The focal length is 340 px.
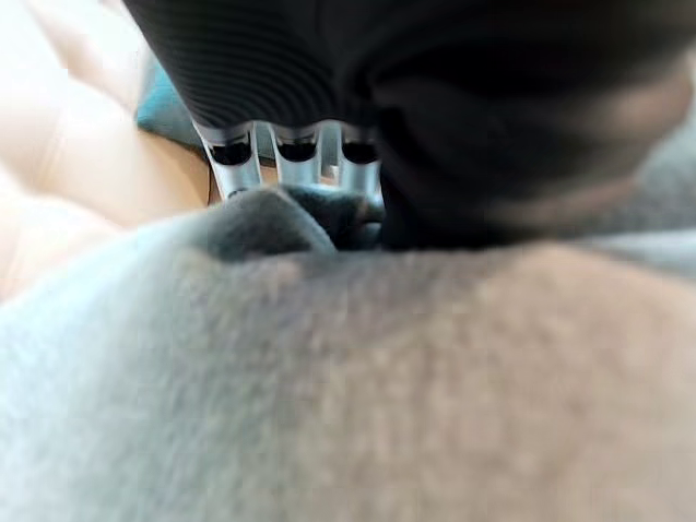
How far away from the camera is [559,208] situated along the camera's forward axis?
0.186 feet

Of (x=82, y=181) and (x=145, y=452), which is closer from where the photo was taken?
(x=145, y=452)

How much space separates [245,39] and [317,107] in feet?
0.065

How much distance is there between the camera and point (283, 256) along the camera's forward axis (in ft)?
0.238

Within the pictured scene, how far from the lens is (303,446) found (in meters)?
0.053

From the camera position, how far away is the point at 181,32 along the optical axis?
6.4 cm

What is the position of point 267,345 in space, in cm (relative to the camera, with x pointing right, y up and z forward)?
(-1.5, -1.6, 6.3)

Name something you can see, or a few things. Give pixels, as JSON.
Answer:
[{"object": "bunched grey cushion", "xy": [326, 381]}]

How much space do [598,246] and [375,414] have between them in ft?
0.158

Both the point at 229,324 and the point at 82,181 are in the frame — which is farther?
the point at 82,181

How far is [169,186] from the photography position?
1.864ft

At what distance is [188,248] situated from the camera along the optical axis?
74 millimetres

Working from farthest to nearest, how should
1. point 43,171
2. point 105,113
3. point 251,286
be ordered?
point 105,113
point 43,171
point 251,286

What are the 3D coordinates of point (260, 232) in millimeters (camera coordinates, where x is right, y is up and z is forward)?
(-19, 6, 75)

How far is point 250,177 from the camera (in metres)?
0.134

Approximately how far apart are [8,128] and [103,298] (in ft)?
1.474

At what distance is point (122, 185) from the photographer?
48.1 cm
